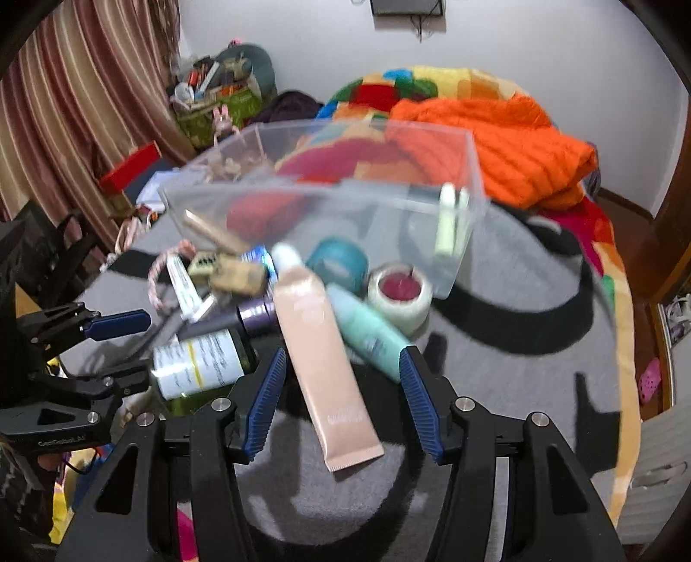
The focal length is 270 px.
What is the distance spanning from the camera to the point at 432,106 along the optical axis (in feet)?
1.523

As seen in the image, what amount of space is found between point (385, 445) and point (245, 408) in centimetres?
7.9

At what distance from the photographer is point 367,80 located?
26.60 inches

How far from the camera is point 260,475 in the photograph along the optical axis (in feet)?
0.356

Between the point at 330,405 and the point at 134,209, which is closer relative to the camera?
the point at 330,405

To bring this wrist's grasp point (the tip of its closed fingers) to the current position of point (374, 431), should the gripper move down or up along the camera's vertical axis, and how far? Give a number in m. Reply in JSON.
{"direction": "down", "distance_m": 0.033}

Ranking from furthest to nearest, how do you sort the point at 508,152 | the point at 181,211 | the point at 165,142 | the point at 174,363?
the point at 165,142
the point at 508,152
the point at 181,211
the point at 174,363

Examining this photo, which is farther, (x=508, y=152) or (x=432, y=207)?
(x=508, y=152)

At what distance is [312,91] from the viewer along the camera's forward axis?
146.4 cm

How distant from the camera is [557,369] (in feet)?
0.411

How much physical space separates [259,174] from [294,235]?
18.6cm

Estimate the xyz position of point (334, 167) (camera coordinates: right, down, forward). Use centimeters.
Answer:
(-0.6, -14.1, 29.4)

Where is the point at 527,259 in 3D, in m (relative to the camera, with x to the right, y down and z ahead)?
(0.156, -0.023, 0.182)

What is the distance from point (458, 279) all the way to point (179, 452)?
0.641ft

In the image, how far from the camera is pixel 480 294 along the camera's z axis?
17.4 centimetres

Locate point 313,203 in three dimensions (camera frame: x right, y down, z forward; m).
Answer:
(-0.015, -0.050, 0.153)

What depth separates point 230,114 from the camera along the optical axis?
132.9 centimetres

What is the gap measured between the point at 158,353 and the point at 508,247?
10.20 inches

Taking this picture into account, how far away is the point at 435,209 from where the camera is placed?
0.126 metres

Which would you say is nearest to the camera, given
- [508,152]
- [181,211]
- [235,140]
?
[181,211]

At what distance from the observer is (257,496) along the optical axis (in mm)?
100

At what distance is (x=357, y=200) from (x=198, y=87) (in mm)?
2046

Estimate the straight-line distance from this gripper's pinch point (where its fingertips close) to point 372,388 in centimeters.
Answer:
2.7

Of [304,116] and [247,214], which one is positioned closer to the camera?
[247,214]

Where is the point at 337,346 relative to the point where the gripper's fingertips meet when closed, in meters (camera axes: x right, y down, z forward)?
(-0.002, -0.005, 0.011)

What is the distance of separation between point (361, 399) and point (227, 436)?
0.242 ft

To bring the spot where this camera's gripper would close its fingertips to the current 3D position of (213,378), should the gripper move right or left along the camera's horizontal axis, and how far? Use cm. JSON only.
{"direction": "left", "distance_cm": 6.0}
